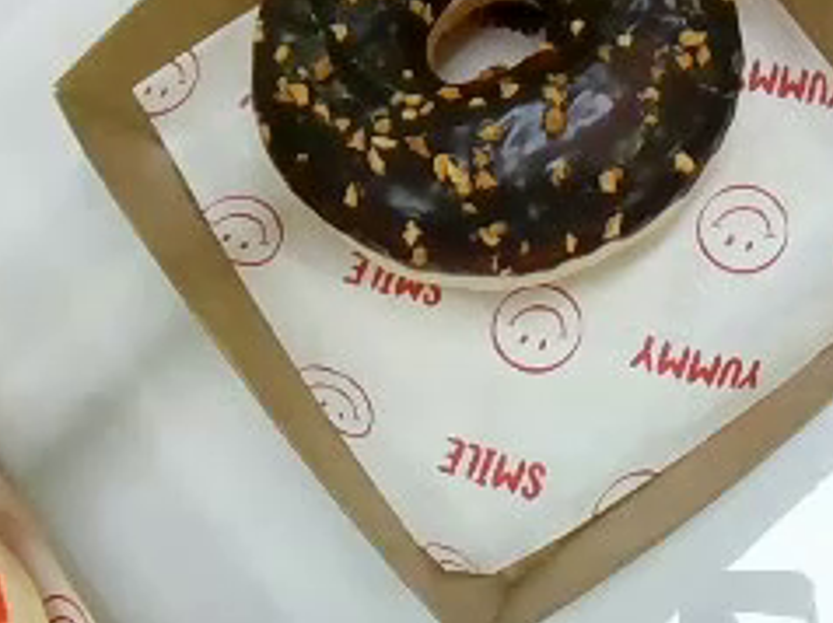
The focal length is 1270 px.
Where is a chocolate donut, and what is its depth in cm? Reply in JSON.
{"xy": [530, 166], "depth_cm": 21.5}
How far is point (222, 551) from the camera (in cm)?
25.0
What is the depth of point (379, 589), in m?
0.242
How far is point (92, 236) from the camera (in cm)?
26.5
